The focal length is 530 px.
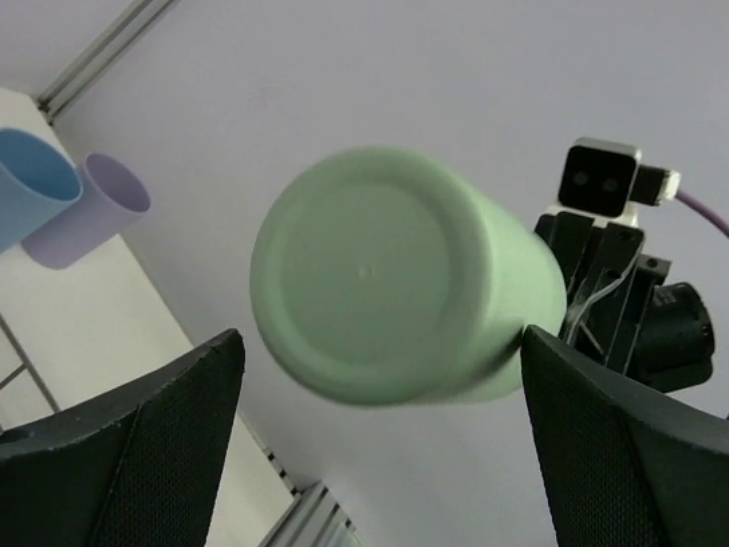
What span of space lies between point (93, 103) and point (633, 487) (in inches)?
36.85

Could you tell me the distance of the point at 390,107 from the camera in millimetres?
723

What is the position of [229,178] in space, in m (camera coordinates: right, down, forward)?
(-0.200, -0.141, 0.790)

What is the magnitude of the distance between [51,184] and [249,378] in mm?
396

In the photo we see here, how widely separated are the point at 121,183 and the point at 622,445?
64.8 cm

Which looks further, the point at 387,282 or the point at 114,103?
the point at 114,103

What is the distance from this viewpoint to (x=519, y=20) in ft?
2.20

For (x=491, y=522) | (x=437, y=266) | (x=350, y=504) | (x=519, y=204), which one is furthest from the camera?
(x=350, y=504)

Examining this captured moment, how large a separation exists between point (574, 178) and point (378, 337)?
0.25 meters

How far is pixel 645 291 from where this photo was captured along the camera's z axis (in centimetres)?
29.3

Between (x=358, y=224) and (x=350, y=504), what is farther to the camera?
(x=350, y=504)

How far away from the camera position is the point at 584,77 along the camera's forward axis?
65.7 centimetres

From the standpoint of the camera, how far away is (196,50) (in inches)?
30.88

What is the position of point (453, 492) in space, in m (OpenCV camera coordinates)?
(0.129, 0.316, 0.752)

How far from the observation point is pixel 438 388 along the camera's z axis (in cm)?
11.7

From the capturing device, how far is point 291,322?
125 millimetres

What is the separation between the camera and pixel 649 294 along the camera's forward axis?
295 mm

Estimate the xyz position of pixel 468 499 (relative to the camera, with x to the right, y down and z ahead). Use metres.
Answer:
(0.149, 0.324, 0.747)

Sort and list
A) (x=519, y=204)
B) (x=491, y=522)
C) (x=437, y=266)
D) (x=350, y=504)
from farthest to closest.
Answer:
(x=350, y=504) > (x=491, y=522) > (x=519, y=204) > (x=437, y=266)

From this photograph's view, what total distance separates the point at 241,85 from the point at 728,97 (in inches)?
25.37

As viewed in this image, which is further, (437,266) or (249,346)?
(249,346)

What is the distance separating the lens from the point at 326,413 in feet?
2.58

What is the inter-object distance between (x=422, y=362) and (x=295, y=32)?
2.417ft
